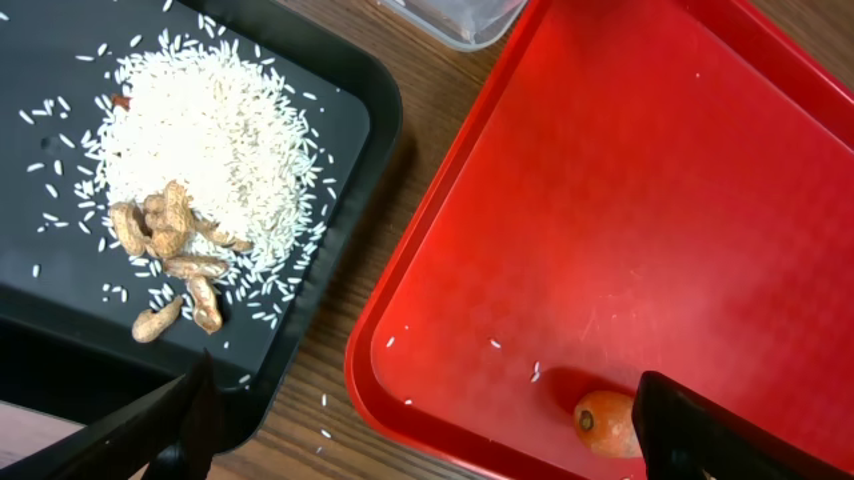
[request] In the left-right direction, how far is the brown food scrap at pixel (152, 322) from the fingers? I need it in centimetres. Reply in plain English.
[reply] Around 13.2 cm left.
[request] In the left-right direction, how far is the carrot at pixel (603, 408) from the fingers? I need it in centimetres. Reply in plain English.
[reply] Around 9.9 cm right.
[request] In the left-right direction, how far is the red tray at pixel (627, 244) from the fingers? I need it in centimetres. Reply in plain English.
[reply] Around 12.0 cm right.
[request] In the left-right direction, how far is the black tray at pixel (78, 371) from the fingers? I need it in centimetres. Reply in plain English.
[reply] Around 16.2 cm left.
[request] Would the gripper still be short of the carrot at pixel (603, 408) after advancing 5.3 cm in the direction it points? Yes or no?
[reply] yes
[request] Along the direction of approach, how far does the brown food scrap at pixel (152, 322) lie ahead of the tips? I need it in centimetres. Reply in plain English.
[reply] Looks like 9.9 cm.
[request] What is the vertical displacement of the carrot at pixel (603, 408) from the gripper axis in the gripper's frame? I need it in centimetres. Reply in plain English.
[reply] It's 11.6 cm down.
